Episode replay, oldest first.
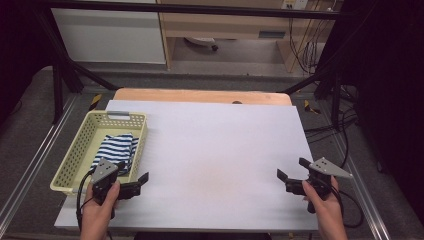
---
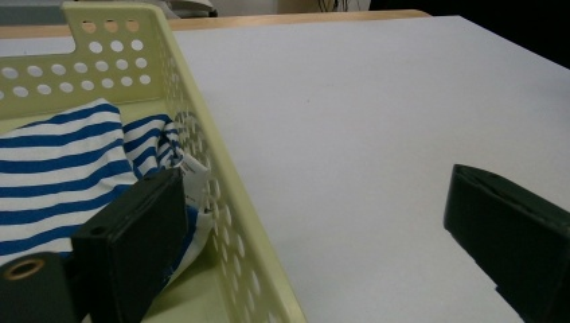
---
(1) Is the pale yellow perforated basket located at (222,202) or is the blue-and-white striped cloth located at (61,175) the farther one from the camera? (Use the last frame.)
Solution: blue-and-white striped cloth
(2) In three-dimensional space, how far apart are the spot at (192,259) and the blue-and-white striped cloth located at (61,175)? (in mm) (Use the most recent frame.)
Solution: 100
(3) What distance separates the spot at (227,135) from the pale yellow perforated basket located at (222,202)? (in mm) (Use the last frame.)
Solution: 135
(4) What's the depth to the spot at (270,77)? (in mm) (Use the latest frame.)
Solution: 333
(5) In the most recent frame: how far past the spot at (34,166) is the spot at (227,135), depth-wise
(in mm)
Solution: 80
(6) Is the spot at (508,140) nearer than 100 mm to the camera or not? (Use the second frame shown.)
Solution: No.
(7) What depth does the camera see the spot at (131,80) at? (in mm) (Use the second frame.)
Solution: 257
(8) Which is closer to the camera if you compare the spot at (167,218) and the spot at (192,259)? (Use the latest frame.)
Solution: spot at (167,218)
